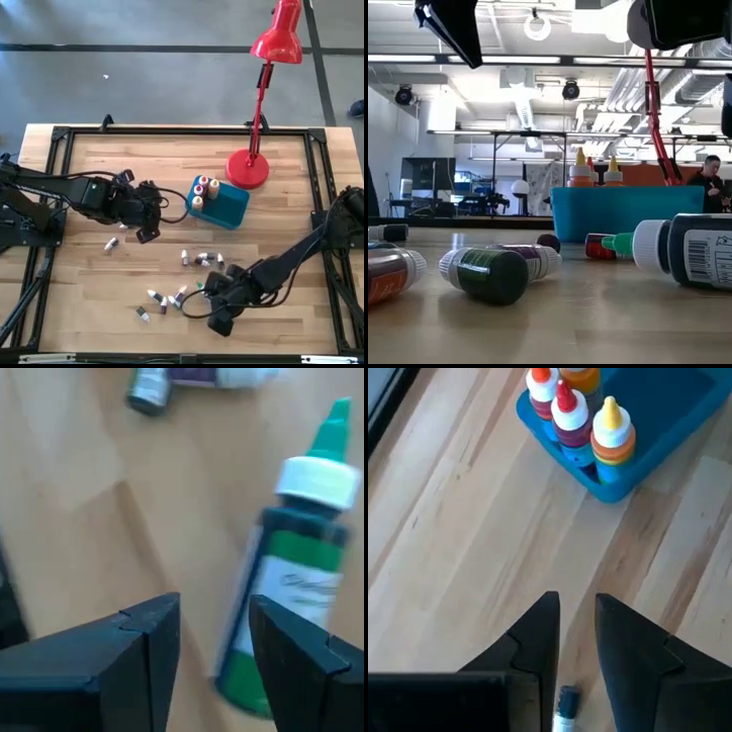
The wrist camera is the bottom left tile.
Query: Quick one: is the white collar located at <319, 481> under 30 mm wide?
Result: Yes.
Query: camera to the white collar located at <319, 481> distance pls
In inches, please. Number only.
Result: 4.4
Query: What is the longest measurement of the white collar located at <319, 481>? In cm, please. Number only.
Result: 2.7
